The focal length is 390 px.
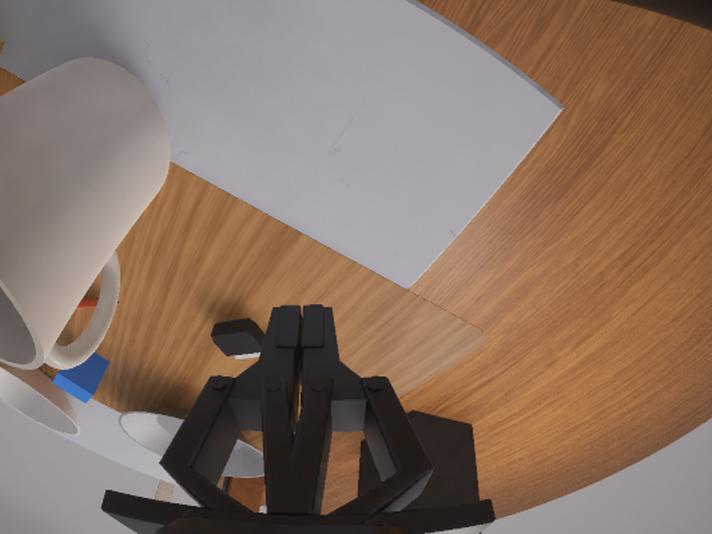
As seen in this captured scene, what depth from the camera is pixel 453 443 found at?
186.1cm

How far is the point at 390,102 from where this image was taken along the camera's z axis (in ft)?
0.44

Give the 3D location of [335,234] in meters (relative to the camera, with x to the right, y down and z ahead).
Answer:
(-0.009, -0.015, 0.178)

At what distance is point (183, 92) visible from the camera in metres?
0.13

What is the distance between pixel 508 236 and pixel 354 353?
3.329 ft

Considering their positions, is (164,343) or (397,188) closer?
(397,188)

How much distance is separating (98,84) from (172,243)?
3.72 inches

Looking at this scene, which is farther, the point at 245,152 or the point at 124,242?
the point at 124,242

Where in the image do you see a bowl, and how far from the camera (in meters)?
(24, 393), 0.359 meters

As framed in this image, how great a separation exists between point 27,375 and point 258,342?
29.0 centimetres

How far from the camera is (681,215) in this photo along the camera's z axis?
102.9cm

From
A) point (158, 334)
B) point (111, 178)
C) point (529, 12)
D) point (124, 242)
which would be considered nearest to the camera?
point (111, 178)

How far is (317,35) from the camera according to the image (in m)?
0.12

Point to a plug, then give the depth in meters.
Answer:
[238,338], 0.217 meters

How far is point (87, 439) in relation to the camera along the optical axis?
19.07 inches

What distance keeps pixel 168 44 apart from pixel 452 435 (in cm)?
211.4

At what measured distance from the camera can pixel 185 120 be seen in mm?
140

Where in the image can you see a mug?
[30, 210]

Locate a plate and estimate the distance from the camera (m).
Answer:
[164,429], 0.362 m

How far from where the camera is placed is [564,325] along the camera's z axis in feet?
4.64

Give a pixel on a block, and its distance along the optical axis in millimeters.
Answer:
(83,378), 254 millimeters

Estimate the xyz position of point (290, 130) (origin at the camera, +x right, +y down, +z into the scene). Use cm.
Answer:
(-2.5, -5.3, 14.3)
